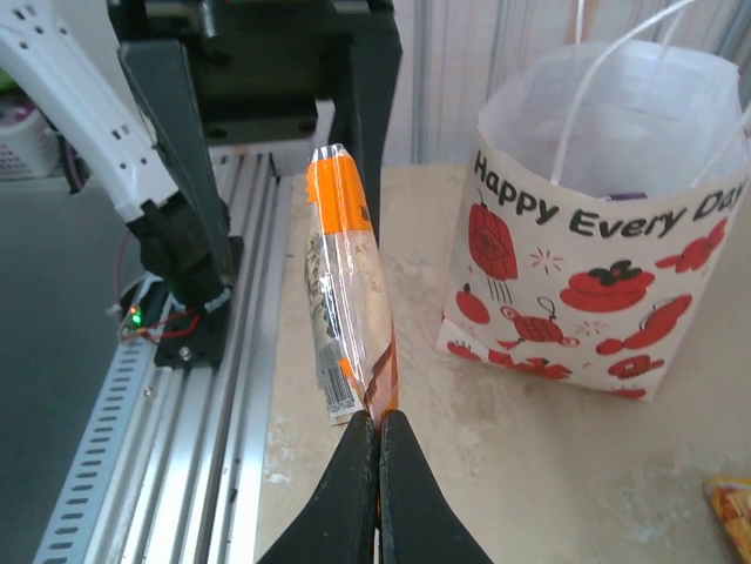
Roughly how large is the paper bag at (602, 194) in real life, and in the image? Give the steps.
Actual size ≈ 29.6 cm
Endpoints: (560, 380), (638, 42)
Apparent size = √((638 - 560)² + (380 - 42)²) = 347 px
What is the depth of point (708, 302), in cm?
50.9
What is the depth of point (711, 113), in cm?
35.0
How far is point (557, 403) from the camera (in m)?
0.436
